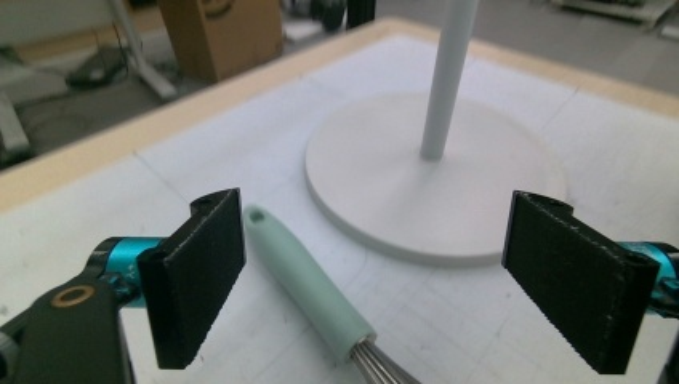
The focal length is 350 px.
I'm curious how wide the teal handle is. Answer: 2.2 centimetres
